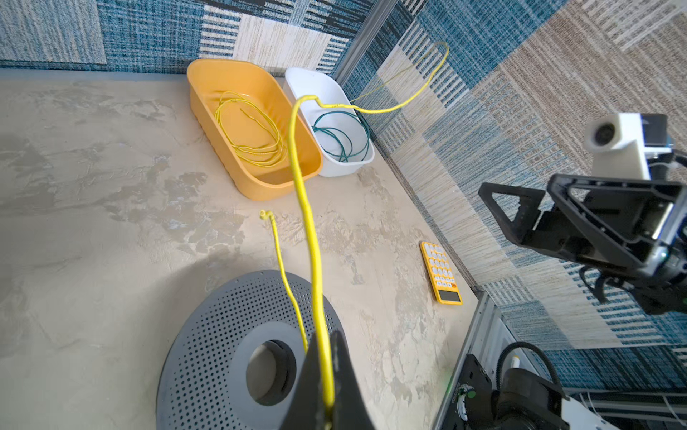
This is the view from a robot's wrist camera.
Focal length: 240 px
Input: Seen from the camera, which is farther off, the point at x=130, y=352 or the point at x=605, y=89?
Output: point at x=605, y=89
Input: Seen from the camera, which is farther off, the point at x=362, y=93 or the yellow calculator seen at x=442, y=273?
Output: point at x=362, y=93
Input: Seen from the camera, which is farther off, the point at x=79, y=196 or the point at x=297, y=72?
Output: point at x=297, y=72
Input: How much distance lies between the yellow calculator seen at x=442, y=273 and the point at x=605, y=89, point to point (metres)? Just the number.
Output: 0.434
Input: If I'm looking through this camera, how far away is the point at x=575, y=295 (metres)? Just the number.
Output: 0.542
